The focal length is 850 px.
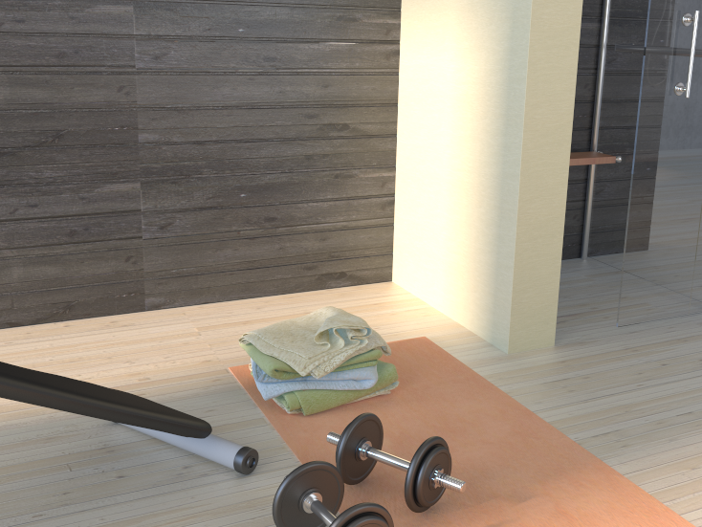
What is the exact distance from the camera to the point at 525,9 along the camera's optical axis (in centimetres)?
259

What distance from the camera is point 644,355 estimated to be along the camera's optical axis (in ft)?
9.50

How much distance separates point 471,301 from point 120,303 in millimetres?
1298

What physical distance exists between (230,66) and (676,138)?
65.0 inches

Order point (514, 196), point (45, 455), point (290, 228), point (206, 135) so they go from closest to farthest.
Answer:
point (45, 455) → point (514, 196) → point (206, 135) → point (290, 228)

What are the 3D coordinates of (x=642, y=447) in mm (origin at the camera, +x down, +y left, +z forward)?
(497, -788, 2275)

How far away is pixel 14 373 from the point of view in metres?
1.72

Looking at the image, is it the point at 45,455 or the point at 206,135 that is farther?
the point at 206,135

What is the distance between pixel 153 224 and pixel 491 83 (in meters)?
1.33

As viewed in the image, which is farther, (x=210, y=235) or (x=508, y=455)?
(x=210, y=235)

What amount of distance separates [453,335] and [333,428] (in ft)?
2.75

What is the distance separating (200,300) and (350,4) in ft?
4.22

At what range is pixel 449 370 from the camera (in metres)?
2.75

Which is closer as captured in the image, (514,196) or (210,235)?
(514,196)

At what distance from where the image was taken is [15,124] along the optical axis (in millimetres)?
2893

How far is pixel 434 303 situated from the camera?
3332 millimetres

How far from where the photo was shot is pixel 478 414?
2448 millimetres

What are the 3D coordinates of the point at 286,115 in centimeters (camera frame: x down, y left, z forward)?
(-57, 25, 327)

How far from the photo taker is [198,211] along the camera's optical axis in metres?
3.23

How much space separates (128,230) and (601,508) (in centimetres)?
194

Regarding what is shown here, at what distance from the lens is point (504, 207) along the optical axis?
282 cm

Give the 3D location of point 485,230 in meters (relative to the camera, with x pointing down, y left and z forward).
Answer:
(-0.11, -0.47, 2.94)

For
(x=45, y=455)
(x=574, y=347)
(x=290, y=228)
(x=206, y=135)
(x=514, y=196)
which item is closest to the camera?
(x=45, y=455)
